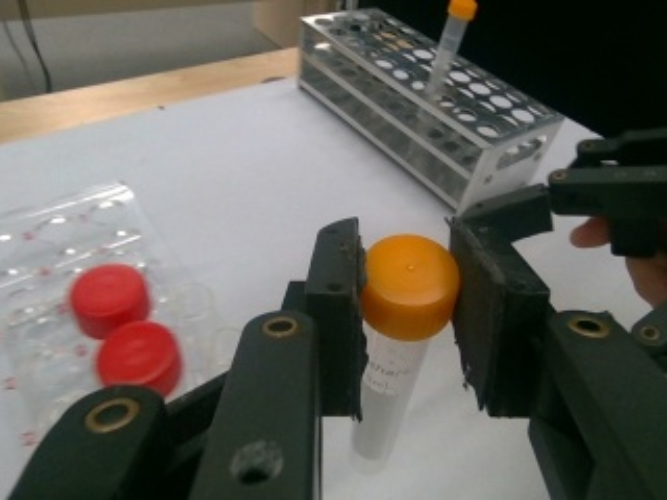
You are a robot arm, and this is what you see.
From where this photo was taken, how far away is point (342, 301)? approx. 7.8 centimeters
Find a metal tube rack and give the pixel. (438, 103)
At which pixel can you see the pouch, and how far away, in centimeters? not in frame
